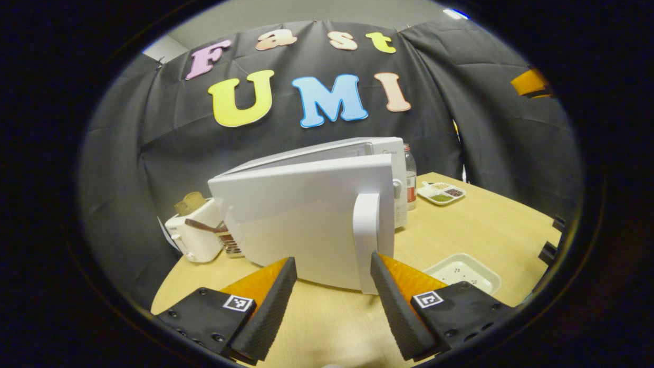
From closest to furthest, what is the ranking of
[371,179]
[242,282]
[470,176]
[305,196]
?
[242,282]
[371,179]
[305,196]
[470,176]

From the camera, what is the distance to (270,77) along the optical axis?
2.212 feet

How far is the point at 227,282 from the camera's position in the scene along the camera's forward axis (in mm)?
308

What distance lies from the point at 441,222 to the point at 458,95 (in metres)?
0.879

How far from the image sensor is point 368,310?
21.2 cm

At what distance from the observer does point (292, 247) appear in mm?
239

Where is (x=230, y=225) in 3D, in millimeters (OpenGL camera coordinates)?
(-206, -100, -309)

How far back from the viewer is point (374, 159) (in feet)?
0.490

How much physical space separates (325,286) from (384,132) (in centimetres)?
87.0

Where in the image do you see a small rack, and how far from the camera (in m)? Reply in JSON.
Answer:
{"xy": [230, 244], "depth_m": 0.407}

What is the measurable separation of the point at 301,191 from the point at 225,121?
753 mm

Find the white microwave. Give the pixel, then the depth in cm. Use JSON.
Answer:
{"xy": [361, 150], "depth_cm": 33.7}

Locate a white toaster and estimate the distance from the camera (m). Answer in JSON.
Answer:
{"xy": [195, 237], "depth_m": 0.362}

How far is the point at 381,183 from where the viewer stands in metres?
0.150

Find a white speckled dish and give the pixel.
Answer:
(463, 272)

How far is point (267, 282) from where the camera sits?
96 mm

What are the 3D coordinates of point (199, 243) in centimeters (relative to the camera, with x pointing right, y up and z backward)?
(-38.8, -20.3, -37.2)

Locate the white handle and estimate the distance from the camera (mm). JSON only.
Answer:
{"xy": [366, 235], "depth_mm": 139}

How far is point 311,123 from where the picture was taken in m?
0.785

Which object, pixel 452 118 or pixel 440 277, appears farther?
pixel 452 118

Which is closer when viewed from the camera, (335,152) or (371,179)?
(371,179)

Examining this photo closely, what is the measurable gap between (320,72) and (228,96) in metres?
0.503
